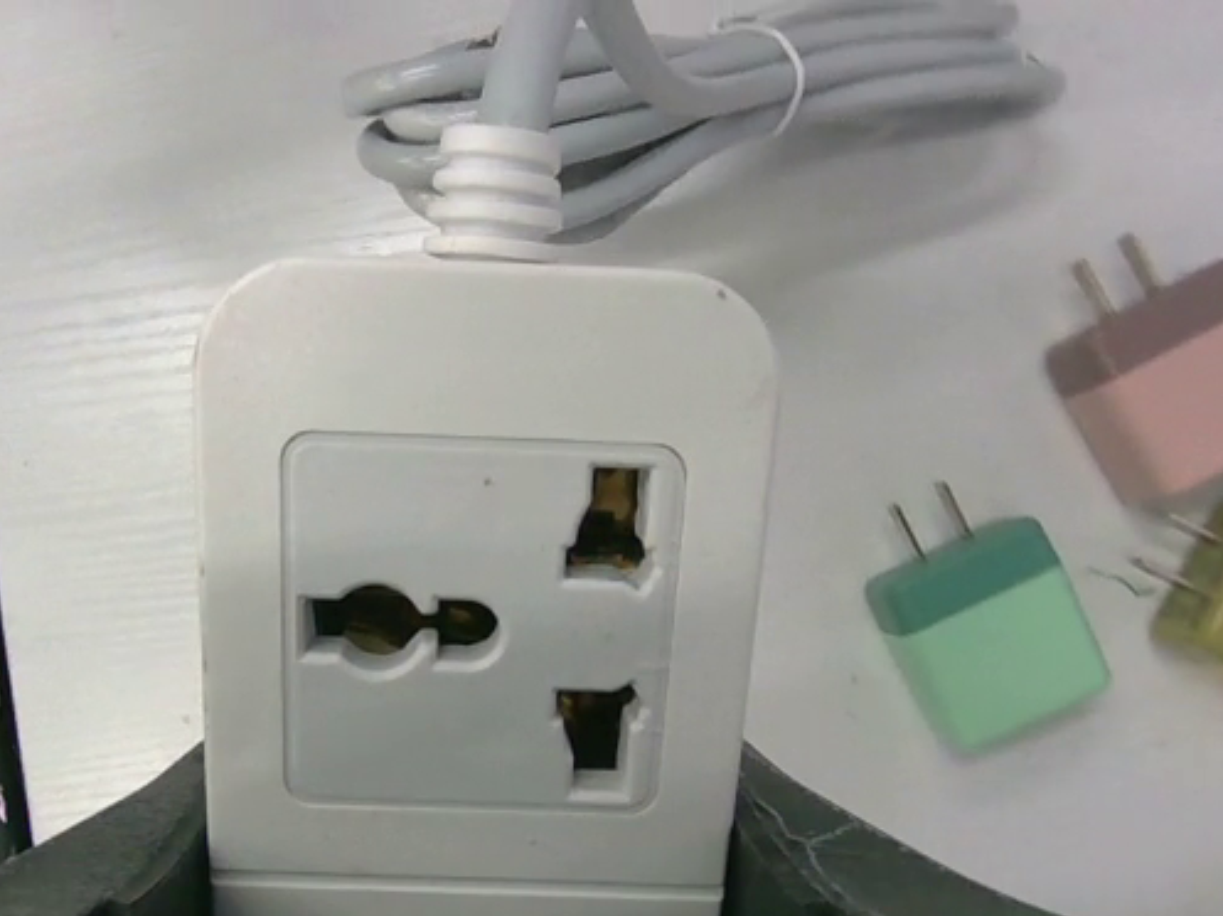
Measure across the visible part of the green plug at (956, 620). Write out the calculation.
Physical size ~ 4.3 cm
Edge pixels: (893, 652), (1061, 568)
Size in pixels = sqrt((1061 - 893)**2 + (652 - 568)**2) = 188 px
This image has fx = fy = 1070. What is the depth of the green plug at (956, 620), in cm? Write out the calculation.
Depth = focal length * physical size / size in pixels = 1070 * 4.3 / 188 = 24.5 cm
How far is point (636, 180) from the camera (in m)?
0.213
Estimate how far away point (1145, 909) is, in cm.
27.4
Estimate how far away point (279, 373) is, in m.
0.087
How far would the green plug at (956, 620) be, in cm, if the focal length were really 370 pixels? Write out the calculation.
Depth = focal length * physical size / size in pixels = 370 * 4.3 / 188 = 8.5 cm
